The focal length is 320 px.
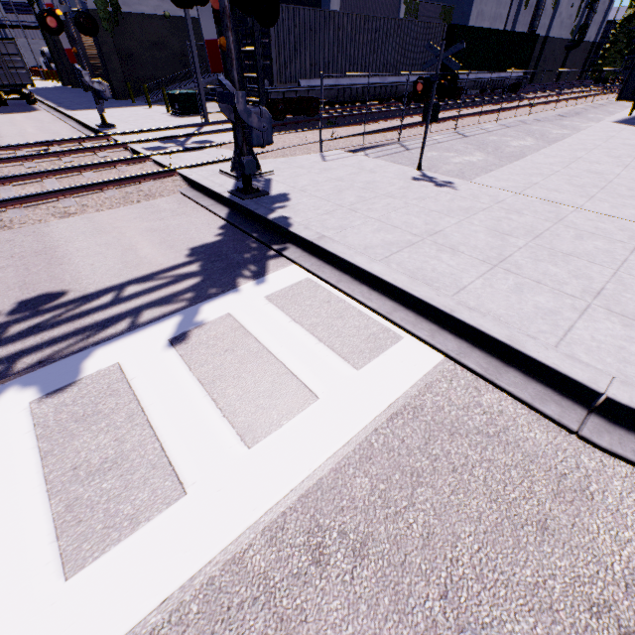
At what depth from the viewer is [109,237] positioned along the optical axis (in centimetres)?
612

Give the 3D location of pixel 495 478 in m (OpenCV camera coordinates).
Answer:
(1.47, 1.33, 2.63)

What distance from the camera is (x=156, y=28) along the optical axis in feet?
77.4

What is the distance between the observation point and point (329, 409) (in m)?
3.14

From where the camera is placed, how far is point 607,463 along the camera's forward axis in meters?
2.73

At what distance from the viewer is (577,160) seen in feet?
32.8

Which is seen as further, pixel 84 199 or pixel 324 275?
pixel 84 199

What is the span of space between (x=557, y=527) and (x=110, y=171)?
39.2 ft

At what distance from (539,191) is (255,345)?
781 centimetres

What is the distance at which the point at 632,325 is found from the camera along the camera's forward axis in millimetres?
3744

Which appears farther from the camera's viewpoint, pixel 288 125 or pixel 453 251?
pixel 288 125

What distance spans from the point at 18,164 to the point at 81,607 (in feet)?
42.4

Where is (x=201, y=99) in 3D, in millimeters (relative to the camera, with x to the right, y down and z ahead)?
(-5430, -10230, 14914)

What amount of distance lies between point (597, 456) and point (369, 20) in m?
19.8

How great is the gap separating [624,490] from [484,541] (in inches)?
51.9

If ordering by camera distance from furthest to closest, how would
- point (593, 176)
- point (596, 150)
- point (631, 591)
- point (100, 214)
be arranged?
point (596, 150), point (593, 176), point (100, 214), point (631, 591)

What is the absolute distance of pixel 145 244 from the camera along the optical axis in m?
5.90

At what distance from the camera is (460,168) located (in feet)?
34.8

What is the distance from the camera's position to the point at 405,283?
4391 millimetres

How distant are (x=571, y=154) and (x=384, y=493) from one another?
1327 cm

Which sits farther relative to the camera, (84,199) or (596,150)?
(596,150)

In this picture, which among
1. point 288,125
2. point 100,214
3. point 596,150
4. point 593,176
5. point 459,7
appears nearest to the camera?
point 100,214

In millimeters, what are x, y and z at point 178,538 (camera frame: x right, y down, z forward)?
(-1005, 1592, 2289)
